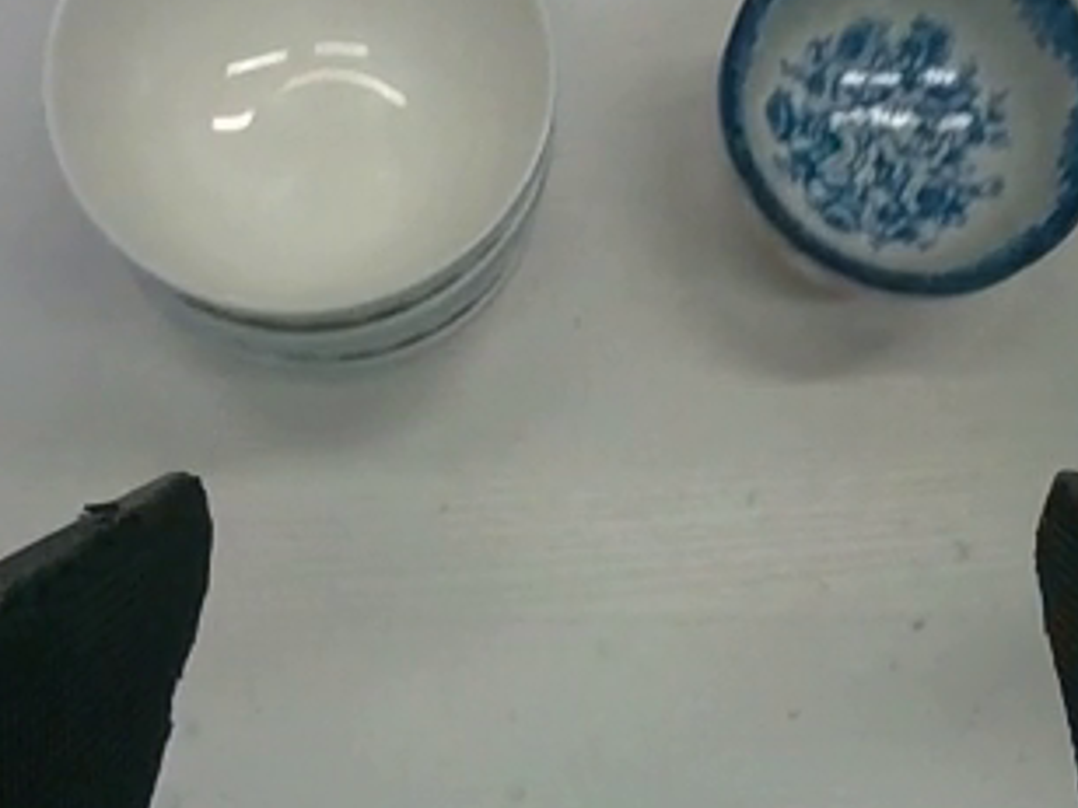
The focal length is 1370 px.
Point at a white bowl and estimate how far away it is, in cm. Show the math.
Location: (299, 57)
Edge pixels: (47, 87), (551, 87)
Apparent size = 551 - 47 = 504 px
True size: about 11.3 cm
Distance = focal length * true size / apparent size = 1370 * 11.3 / 504 = 30.7 cm
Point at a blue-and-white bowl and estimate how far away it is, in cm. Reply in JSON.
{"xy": [915, 99], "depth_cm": 44.6}
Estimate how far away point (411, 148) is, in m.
0.326
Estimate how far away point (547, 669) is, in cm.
40.1
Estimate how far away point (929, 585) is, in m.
0.434
